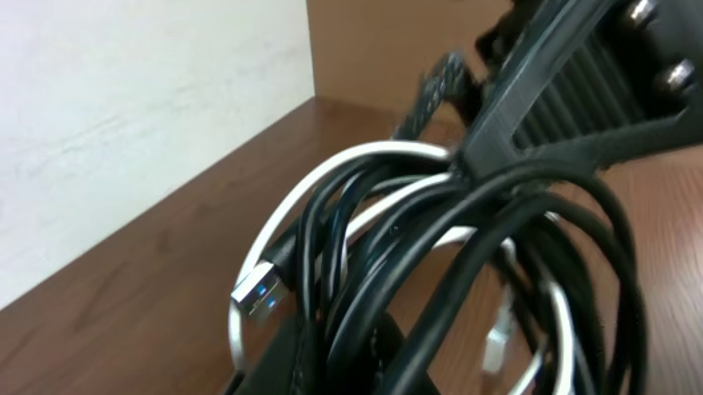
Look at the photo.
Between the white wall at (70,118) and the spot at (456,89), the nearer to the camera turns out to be the spot at (456,89).
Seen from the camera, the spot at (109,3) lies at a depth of 52 cm.
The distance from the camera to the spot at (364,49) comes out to 91 cm.
